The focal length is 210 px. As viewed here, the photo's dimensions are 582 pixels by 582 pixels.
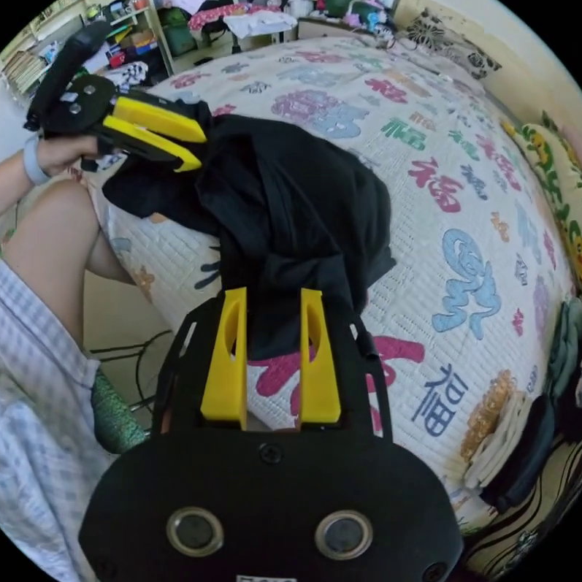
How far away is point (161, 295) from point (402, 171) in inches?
14.26

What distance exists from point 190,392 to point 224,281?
0.14 metres

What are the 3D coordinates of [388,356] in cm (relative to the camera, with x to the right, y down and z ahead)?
(10.2, 6.7, 19.4)

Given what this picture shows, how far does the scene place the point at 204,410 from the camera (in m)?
0.06

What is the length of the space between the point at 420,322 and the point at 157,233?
0.33 meters

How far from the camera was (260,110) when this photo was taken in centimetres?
27.2

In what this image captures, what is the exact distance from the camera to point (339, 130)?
264 millimetres

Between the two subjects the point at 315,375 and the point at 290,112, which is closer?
the point at 315,375

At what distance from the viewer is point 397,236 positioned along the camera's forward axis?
222 mm

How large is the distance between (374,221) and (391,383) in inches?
6.69

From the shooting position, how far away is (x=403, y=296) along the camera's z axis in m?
0.21

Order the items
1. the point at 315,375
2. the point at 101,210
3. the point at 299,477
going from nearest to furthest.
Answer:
the point at 299,477 → the point at 315,375 → the point at 101,210

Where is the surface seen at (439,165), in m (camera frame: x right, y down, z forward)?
(0.256, -0.212, 0.261)

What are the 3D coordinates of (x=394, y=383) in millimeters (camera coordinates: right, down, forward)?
(109, 94, 188)

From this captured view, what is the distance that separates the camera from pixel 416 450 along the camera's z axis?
0.554 feet

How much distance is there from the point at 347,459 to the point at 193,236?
0.778 feet

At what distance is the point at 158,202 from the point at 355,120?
33.7 centimetres

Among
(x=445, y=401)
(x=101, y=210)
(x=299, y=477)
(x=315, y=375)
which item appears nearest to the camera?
(x=299, y=477)

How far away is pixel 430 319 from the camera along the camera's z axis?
203 millimetres

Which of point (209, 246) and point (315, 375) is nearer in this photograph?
point (315, 375)

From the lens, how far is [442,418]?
17.8 cm

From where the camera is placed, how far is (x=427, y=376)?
191mm

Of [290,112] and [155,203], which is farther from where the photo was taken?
[290,112]
